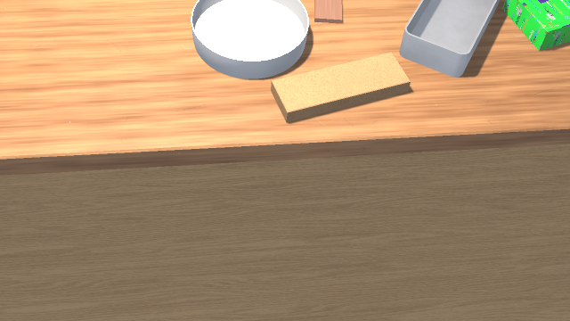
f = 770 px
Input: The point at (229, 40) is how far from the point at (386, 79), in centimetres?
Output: around 17.7 cm
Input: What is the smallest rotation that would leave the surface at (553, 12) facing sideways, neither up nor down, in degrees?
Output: around 90 deg
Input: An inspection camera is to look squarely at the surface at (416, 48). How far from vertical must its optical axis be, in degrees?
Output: around 90 deg
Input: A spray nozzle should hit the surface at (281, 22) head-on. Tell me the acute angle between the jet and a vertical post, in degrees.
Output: around 0 deg
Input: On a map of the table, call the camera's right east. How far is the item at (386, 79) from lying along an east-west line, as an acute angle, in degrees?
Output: around 21 deg
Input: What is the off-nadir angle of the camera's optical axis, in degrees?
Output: around 37 deg
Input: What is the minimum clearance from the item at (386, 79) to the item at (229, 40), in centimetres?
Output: around 1.8 cm
